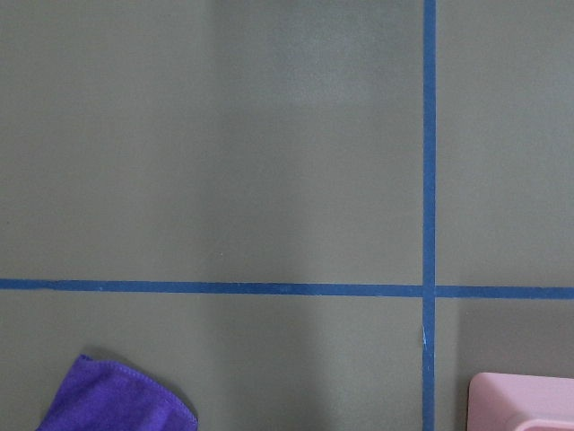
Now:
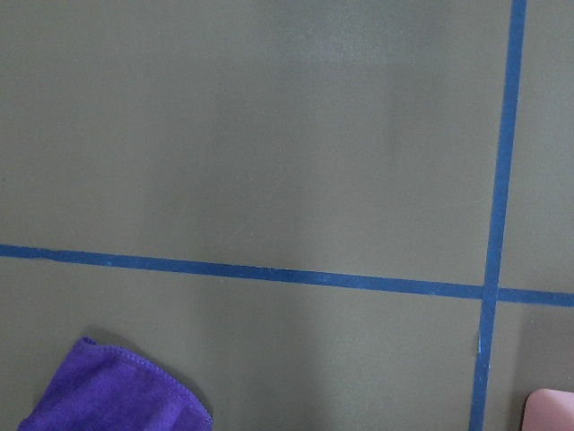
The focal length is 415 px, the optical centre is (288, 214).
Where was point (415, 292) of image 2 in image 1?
[365, 294]
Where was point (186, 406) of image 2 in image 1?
[173, 409]
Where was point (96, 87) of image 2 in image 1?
[83, 139]
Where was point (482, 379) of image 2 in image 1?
[429, 367]
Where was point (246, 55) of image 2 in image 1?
[206, 104]
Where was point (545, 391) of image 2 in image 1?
[485, 375]
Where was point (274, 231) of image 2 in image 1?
[240, 250]
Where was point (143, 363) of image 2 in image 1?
[135, 374]
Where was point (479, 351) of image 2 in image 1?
[424, 343]
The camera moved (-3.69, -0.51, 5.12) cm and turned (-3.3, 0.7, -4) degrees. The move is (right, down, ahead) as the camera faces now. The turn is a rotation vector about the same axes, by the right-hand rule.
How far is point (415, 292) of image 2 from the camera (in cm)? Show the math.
Same point in image 1: (365, 294)
Lens distortion: small
Without the rotation = (365, 294) rotated by (3.3, -0.7, 4) degrees = (354, 274)
Parallax in x = 354 - 415 = -61 px
Pixels from centre = 354 - 288 = 66 px
Depth = (focal length · move right - pixels from centre · move ahead) / parallax = (415 · (-3.69) - 66 · 5.12) / (-61) = (-1531.35 - 337.92) / (-61) = -1869.27 / (-61) = 30.6 cm
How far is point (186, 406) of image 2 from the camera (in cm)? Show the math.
Same point in image 1: (173, 409)
Lens distortion: small
Without the rotation = (173, 409) rotated by (3.3, -0.7, 4) degrees = (158, 373)
Parallax in y = 373 - 406 = -33 px
Pixels from centre = 373 - 214 = 159 px
Depth = (focal length · move down - pixels from centre · move ahead) / parallax = (415 · (-0.51) - 159 · 5.12) / (-33) = (-211.65 - 814.08) / (-33) = -1025.73 / (-33) = 31.1 cm
